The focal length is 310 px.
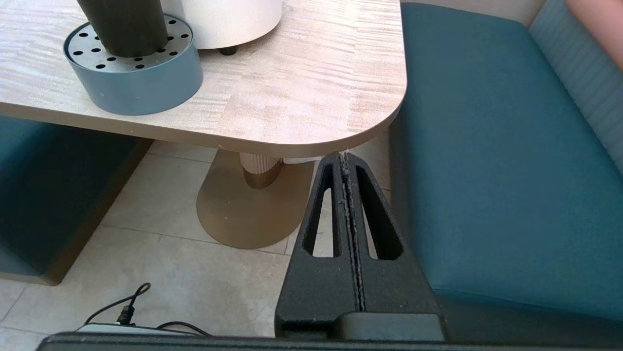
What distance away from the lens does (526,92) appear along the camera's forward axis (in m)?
0.831

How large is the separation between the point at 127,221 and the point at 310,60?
896 mm

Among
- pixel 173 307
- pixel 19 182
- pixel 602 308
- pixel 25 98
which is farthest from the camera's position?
pixel 173 307

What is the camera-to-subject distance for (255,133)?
0.989 feet

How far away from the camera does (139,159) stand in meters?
1.128

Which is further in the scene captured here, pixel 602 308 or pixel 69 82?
pixel 602 308

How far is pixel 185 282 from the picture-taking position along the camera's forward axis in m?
0.882

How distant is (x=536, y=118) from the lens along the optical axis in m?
0.764

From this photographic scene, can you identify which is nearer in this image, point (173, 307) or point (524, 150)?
point (524, 150)

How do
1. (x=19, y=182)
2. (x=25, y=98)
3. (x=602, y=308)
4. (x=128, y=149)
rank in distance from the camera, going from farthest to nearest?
(x=128, y=149) > (x=19, y=182) > (x=602, y=308) > (x=25, y=98)

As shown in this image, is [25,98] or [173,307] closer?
[25,98]

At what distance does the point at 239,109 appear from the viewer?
0.324 metres

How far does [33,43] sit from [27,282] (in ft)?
2.610

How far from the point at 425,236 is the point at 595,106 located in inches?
25.49

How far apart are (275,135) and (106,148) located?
0.866 metres

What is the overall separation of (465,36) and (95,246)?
1.350 metres

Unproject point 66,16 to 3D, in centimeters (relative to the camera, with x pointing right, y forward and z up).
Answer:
(-34.8, 43.7, 22.8)

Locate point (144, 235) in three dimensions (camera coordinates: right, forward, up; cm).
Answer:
(-52.3, 96.9, -18.0)

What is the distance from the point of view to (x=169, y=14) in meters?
0.334

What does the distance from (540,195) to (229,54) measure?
0.636 metres

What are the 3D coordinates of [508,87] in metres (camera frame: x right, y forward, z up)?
(0.538, 0.840, 0.245)

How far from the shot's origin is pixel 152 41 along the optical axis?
294 mm

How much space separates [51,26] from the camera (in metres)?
0.418
